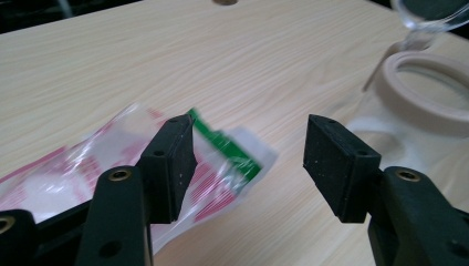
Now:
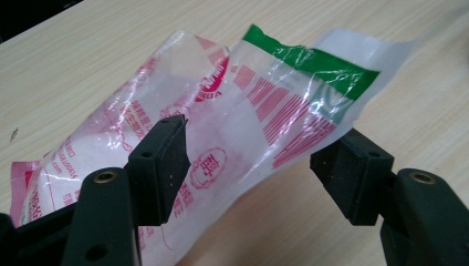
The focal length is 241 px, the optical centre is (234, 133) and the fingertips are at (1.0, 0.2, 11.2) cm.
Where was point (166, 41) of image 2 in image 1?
[122, 111]
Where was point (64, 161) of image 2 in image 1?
[15, 203]
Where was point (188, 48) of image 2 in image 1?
[140, 117]
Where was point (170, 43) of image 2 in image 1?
[125, 113]
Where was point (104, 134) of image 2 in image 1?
[58, 181]
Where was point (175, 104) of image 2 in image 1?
[124, 162]
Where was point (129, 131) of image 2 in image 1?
[82, 180]
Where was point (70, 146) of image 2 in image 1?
[23, 189]
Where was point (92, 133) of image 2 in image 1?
[47, 179]
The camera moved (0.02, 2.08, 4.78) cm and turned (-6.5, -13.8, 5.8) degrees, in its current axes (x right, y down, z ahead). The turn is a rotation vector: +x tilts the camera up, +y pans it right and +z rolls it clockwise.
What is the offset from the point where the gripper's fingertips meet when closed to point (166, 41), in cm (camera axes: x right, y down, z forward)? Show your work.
Same point in image 1: (122, 111)
Lens distortion: small
Corrected for the turn = (122, 111) rotated by (6.5, 13.8, -5.8) degrees = (183, 94)
Disparity in y = 94 - 41 = 53 px
Pixels from centre = 94 - 133 = -39 px
Depth = (focal length * move down - pixels from centre * move ahead) / disparity = (241 * 2.08 - (-39) * 4.78) / 53 = (501.28 - (-186.42)) / 53 = 687.7 / 53 = 13.0 cm
Right of the camera = (x - centre x) * depth / focal length = (166 - 234) * 13.0 / 241 = -3.7 cm
Down from the camera = (y - centre y) * depth / focal length = (41 - 133) * 13.0 / 241 = -5.0 cm
From the fingertips = (right, down, depth) - fingertips = (-3.7, -5.0, 13.0) - (1.0, 0.2, 11.2) = (-4.7, -5.2, 1.8) cm
Between the fingers? no
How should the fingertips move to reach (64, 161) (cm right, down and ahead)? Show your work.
Same point in image 1: (15, 203)
Lens distortion: small
Corrected for the turn = (15, 203) rotated by (6.5, 13.8, -5.8) degrees = (112, 181)
Disparity in x = 112 - 64 = 48 px
Pixels from centre = 112 - 234 = -122 px
Depth = (focal length * move right - pixels from centre * move ahead) / disparity = (241 * 0.02 - (-122) * 4.78) / 48 = (4.82 - (-583.16)) / 48 = 587.98 / 48 = 12.2 cm
Right of the camera = (x - centre x) * depth / focal length = (64 - 234) * 12.2 / 241 = -8.6 cm
Down from the camera = (y - centre y) * depth / focal length = (161 - 133) * 12.2 / 241 = 1.4 cm
From the fingertips = (right, down, depth) - fingertips = (-8.6, 1.4, 12.2) - (1.0, 0.2, 11.2) = (-9.6, 1.2, 1.0) cm
Between the fingers? no
